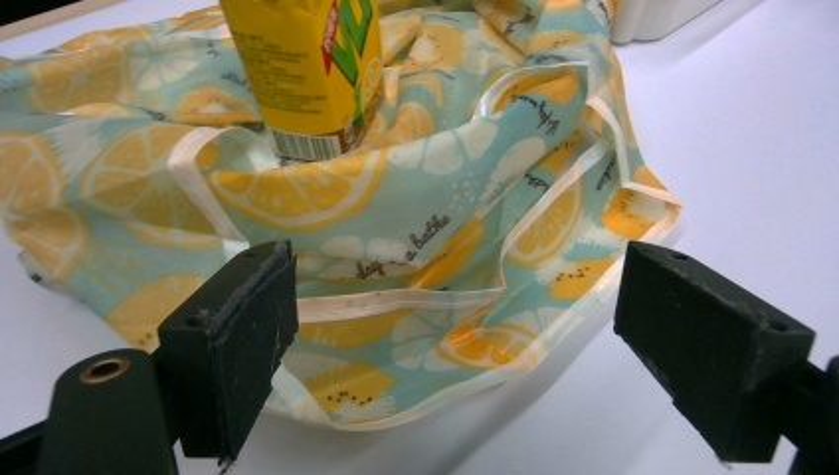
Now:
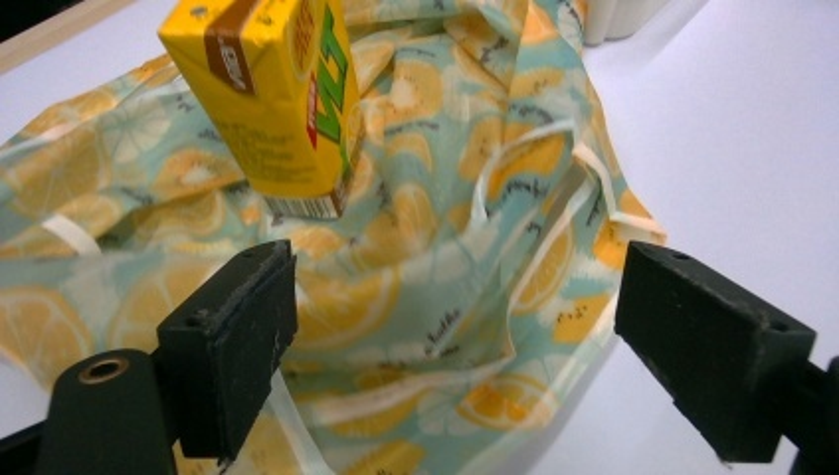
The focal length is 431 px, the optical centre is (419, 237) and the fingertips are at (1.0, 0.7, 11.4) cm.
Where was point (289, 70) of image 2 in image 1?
out of view
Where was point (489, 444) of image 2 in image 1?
[466, 379]
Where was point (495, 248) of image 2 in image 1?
[494, 150]
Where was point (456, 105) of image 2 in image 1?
[474, 60]
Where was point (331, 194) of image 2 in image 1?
[339, 136]
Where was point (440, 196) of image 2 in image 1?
[445, 126]
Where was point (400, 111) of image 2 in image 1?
[418, 64]
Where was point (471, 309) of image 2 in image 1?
[463, 228]
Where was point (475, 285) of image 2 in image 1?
[468, 191]
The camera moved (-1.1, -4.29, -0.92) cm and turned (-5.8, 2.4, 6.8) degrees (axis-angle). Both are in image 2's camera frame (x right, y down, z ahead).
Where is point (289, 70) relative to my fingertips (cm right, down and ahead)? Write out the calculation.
Match in image 1: out of view, so can't triangulate
Depth by eye ≈ 14.6 cm
Right of the camera = (x - centre x) × depth / focal length = (289 - 419) × 14.6 / 431 = -4.4 cm
Down from the camera = (y - centre y) × depth / focal length = (70 - 237) × 14.6 / 431 = -5.7 cm
Offset = (right, down, depth) - fingertips = (-4.4, -5.7, 14.6) - (1.0, 0.7, 11.4) = (-5.4, -6.4, 3.2) cm
Would closing now pinch that exact spot? no
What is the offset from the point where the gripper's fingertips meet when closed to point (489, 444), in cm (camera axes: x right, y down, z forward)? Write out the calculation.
Match in image 1: (466, 379)
Lens distortion: small
Corrected for the turn = (466, 379) rotated by (5.8, -2.4, -6.8) degrees = (460, 326)
Parallax in y = 326 - 444 = -118 px
Pixels from centre = 326 - 237 = 89 px
Depth = (focal length × move down - pixels from centre × move ahead) / parallax = (431 × (-4.29) - 89 × (-0.92)) / (-118) = (-1848.99 - (-81.88)) / (-118) = -1767.11 / (-118) = 15.0 cm
Right of the camera = (x - centre x) × depth / focal length = (489 - 419) × 15.0 / 431 = 2.4 cm
Down from the camera = (y - centre y) × depth / focal length = (444 - 237) × 15.0 / 431 = 7.2 cm
Offset = (right, down, depth) - fingertips = (2.4, 7.2, 15.0) - (1.0, 0.7, 11.4) = (1.4, 6.5, 3.6) cm
Would closing now pinch that exact spot? no
